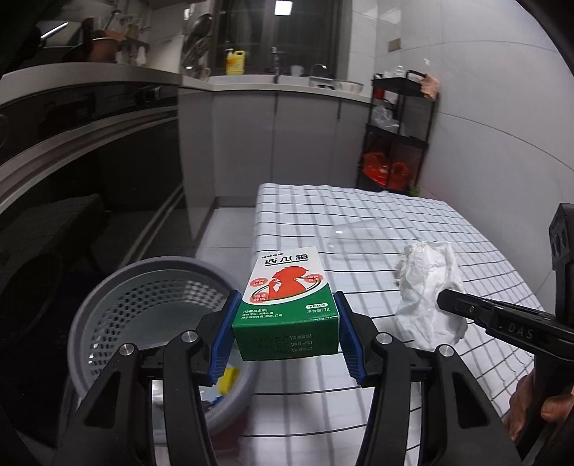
Which of the point at x=321, y=206 and the point at x=260, y=284 is at the greater distance from the camera?
A) the point at x=260, y=284
B) the point at x=321, y=206
B)
Tell me the distance from the viewpoint to the point at x=163, y=239.
A) 37.3cm
B) 61.3cm
C) 100.8cm
B)
How far back from the lens is the point at x=344, y=134?
A) 81.3cm
B) 163.9cm
C) 232.6cm
D) 115.4cm
D)
